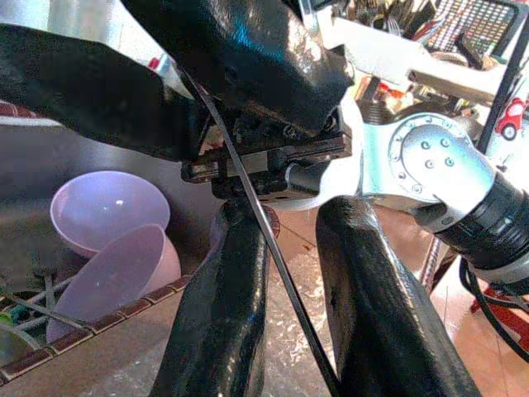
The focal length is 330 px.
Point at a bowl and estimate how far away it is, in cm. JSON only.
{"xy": [100, 206], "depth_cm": 45.5}
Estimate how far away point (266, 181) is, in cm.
11.5
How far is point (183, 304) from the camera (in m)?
0.065
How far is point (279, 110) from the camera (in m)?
0.072
